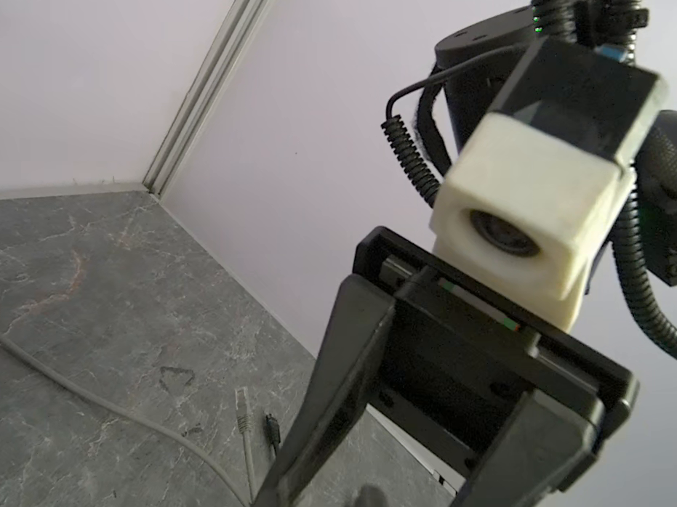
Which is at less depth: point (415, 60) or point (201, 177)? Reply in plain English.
Point (415, 60), by the look of it.
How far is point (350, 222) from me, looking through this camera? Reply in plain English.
I'd estimate 30.1 inches.
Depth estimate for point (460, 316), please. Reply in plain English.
It's about 6.6 inches away.
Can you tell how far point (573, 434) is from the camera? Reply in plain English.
It's about 5.6 inches away.
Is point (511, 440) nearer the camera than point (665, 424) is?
Yes
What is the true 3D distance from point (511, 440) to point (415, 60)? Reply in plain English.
Somewhere around 25.2 inches.
